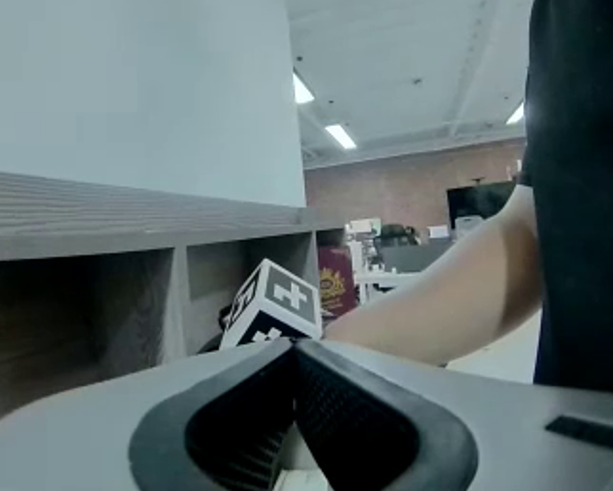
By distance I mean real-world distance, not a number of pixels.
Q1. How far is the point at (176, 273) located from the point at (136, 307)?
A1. About 5.4 cm apart.

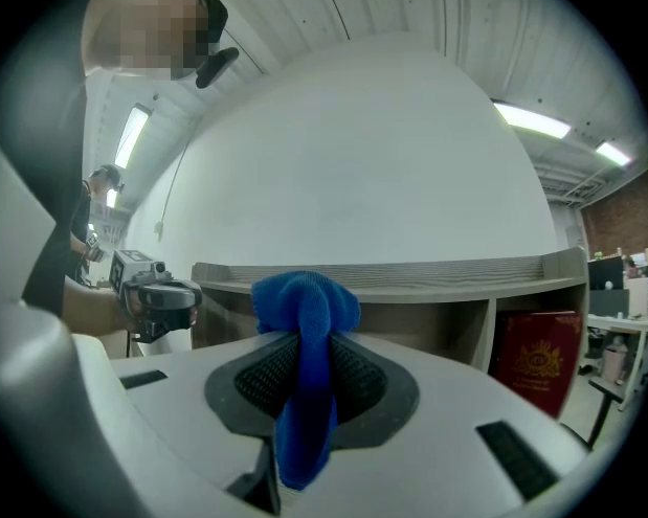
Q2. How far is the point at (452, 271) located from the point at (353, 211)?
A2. About 26.1 cm apart.

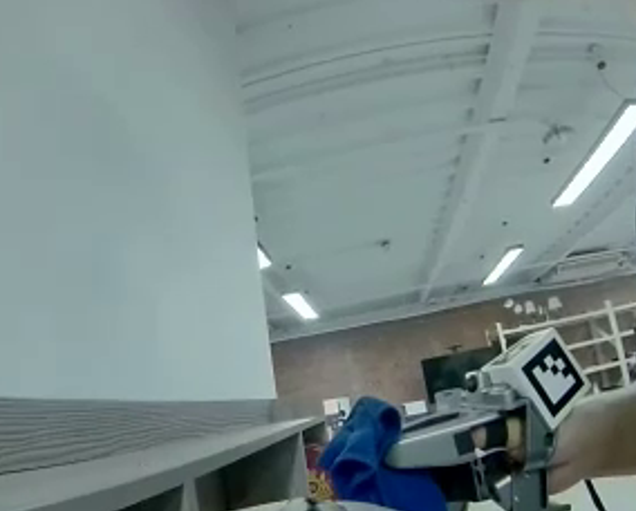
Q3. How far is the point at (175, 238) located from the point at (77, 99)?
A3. About 24.6 cm apart.

